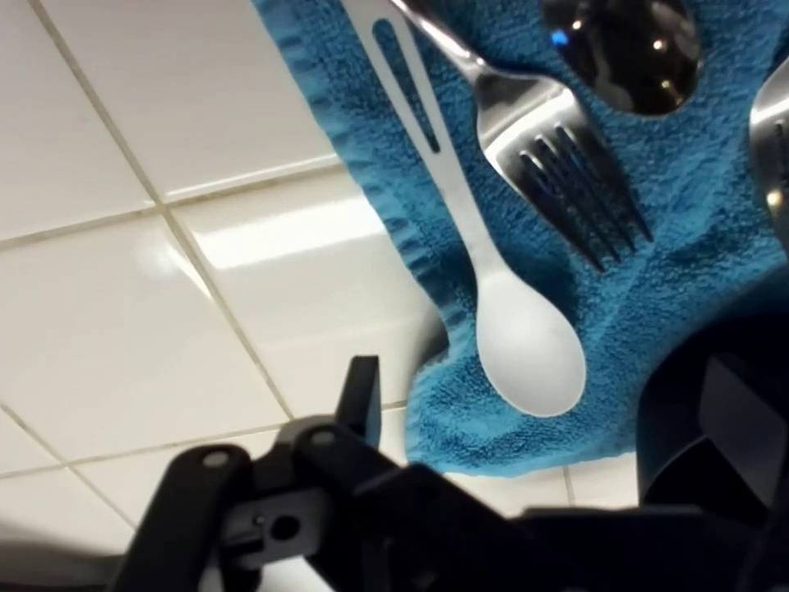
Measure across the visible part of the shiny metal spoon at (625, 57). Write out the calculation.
Physical span ≈ 3.4 cm
Endpoints: (564, 57), (700, 57)
Apparent span = 700 − 564 = 136 px
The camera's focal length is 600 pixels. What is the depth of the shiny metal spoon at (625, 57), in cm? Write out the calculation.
Depth = focal length × physical span ÷ apparent span = 600 × 3.4 ÷ 136 = 15.0 cm
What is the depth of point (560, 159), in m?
0.170
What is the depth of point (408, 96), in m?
0.159
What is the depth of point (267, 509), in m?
0.111
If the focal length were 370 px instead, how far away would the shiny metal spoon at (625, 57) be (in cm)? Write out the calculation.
Depth = focal length × physical span ÷ apparent span = 370 × 3.4 ÷ 136 = 9.2 cm
